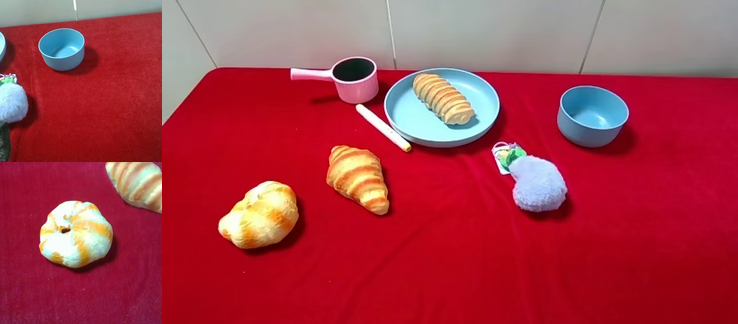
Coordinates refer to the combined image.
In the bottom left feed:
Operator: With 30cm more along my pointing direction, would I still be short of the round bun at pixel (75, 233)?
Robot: No.
